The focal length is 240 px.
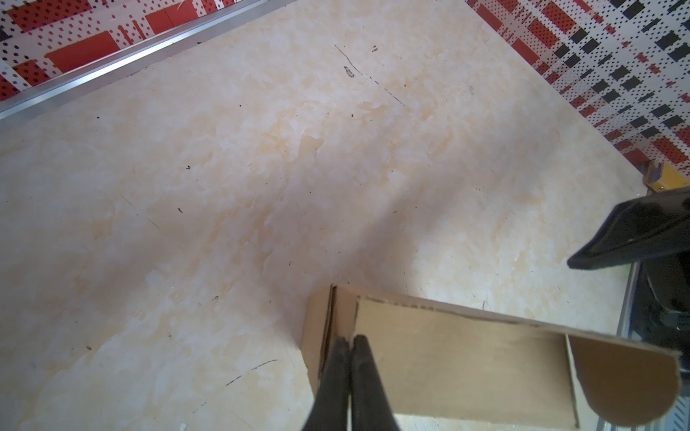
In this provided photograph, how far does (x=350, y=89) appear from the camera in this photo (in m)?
0.372

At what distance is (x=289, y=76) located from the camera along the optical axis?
1.146 ft

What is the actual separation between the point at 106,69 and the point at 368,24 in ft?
1.260

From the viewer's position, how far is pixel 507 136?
0.437 metres

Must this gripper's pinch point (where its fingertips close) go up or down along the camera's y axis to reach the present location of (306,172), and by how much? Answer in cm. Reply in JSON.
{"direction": "up", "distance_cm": 9.8}

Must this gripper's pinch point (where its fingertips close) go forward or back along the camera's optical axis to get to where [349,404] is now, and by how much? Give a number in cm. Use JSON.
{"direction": "back", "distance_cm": 2.0}

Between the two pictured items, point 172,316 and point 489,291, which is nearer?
point 172,316

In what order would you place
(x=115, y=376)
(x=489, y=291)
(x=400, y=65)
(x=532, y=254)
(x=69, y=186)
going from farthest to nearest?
1. (x=400, y=65)
2. (x=532, y=254)
3. (x=489, y=291)
4. (x=69, y=186)
5. (x=115, y=376)

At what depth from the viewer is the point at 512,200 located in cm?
39.3

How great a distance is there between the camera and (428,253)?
12.70 inches

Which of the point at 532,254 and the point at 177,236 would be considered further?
the point at 532,254

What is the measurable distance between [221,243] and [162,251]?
0.175ft

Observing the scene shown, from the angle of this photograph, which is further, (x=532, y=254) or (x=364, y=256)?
(x=532, y=254)

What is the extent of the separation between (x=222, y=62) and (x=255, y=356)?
34.1 cm

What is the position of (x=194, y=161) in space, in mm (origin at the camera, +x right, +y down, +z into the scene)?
(-178, -55, 278)

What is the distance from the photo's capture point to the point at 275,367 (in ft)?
0.785

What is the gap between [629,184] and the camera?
1.623ft

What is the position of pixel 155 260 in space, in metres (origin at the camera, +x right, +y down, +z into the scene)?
(-0.192, 0.044, 0.239)

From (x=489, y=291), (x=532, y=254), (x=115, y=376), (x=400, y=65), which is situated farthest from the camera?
(x=400, y=65)

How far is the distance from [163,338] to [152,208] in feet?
0.395

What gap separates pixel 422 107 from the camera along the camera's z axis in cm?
40.0

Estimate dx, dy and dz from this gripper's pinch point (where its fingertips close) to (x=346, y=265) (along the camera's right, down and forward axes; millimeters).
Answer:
(-3, 8, 194)

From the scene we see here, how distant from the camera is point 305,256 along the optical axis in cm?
27.9

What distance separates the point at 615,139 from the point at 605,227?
63.0 cm

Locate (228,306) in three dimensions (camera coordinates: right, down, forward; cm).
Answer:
(-12.2, 8.8, 24.4)

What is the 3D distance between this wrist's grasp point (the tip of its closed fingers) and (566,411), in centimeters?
13.3

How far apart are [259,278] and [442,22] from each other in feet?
1.833
